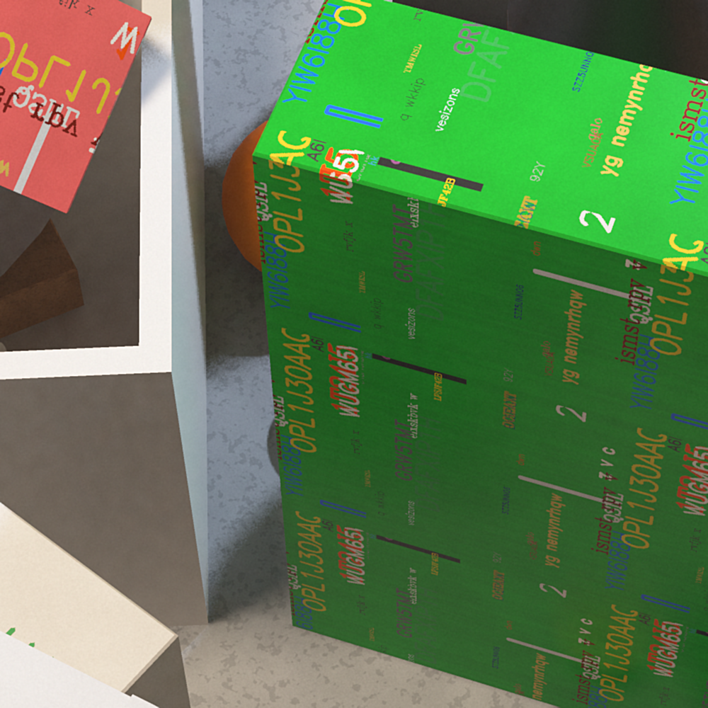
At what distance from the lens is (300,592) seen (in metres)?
0.883

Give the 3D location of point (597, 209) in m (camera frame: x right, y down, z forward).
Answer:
(0.065, -0.038, 0.662)

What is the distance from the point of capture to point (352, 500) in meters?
0.815

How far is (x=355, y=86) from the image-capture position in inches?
27.04

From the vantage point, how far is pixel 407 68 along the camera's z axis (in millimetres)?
690

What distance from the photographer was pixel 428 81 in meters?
0.687

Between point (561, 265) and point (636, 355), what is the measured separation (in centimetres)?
4.0

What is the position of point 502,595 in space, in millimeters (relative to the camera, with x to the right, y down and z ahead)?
(50, 81, 833)

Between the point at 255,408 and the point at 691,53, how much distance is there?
9.71 inches

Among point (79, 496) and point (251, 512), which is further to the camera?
point (251, 512)

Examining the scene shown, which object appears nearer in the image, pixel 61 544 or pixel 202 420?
pixel 61 544

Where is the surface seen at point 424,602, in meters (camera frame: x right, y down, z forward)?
(0.024, 0.086, 0.857)

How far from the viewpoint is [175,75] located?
2.803ft

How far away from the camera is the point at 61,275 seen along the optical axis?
0.962 metres

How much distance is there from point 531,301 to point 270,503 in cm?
27.2

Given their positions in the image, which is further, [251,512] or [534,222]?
[251,512]

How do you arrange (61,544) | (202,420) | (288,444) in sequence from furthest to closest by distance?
1. (202,420)
2. (61,544)
3. (288,444)

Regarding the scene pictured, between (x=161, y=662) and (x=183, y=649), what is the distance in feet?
0.661

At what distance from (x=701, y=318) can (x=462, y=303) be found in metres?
0.071

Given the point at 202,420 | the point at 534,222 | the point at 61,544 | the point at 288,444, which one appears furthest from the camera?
the point at 202,420

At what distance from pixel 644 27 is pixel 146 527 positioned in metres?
0.237

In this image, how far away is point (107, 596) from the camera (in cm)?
71.0

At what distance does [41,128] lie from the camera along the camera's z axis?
80.1 centimetres
